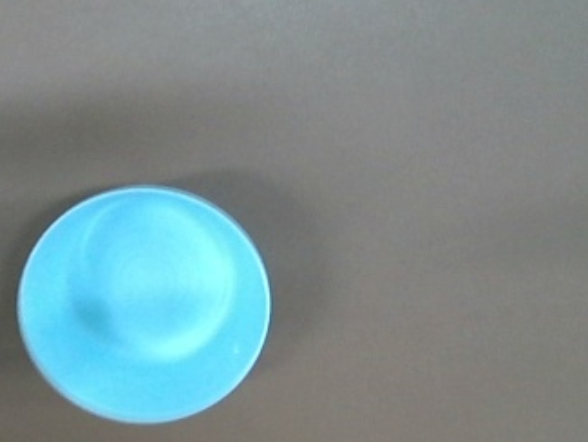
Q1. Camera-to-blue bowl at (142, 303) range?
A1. 38.0cm

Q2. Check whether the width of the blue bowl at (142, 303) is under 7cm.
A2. no

